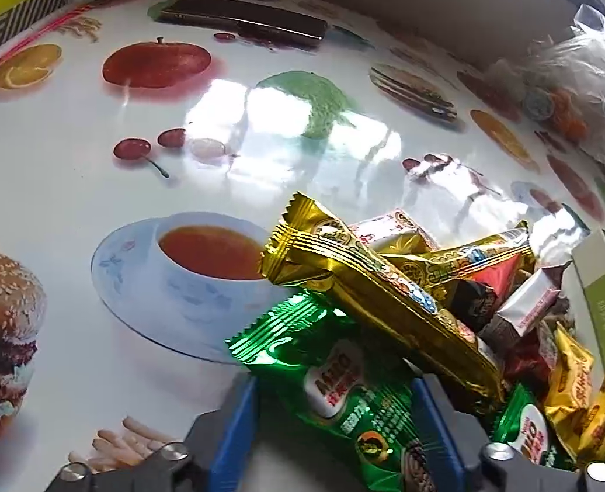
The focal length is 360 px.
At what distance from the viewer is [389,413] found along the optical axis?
0.372 feet

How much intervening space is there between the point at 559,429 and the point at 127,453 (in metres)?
0.191

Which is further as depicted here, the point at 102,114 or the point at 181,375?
the point at 102,114

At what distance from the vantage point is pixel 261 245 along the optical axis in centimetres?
16.1

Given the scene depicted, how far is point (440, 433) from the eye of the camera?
78 mm

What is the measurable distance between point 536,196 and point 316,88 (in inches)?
8.32

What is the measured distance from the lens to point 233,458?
0.078 m

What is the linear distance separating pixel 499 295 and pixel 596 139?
431 millimetres

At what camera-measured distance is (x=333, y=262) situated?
0.380 ft

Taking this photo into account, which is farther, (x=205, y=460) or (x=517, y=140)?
(x=517, y=140)

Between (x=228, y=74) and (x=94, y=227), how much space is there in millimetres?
154

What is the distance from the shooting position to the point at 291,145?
20.7 cm

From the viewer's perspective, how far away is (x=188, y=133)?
0.630ft

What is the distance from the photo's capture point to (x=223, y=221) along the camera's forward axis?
0.163m

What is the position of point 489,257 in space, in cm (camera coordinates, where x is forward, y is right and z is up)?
(15.3, 8.8, -0.4)

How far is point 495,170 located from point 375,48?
196 millimetres

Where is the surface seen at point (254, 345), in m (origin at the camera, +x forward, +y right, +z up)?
(0.122, -0.017, -0.035)

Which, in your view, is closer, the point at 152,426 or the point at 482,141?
the point at 152,426

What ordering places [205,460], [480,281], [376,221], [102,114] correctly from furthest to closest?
[102,114]
[376,221]
[480,281]
[205,460]

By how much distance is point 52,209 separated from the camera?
0.142m

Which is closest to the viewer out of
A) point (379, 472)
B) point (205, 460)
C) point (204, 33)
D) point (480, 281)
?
point (205, 460)

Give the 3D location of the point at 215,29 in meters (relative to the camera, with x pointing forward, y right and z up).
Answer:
(0.285, -0.084, 0.203)

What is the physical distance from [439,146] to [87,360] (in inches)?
10.44
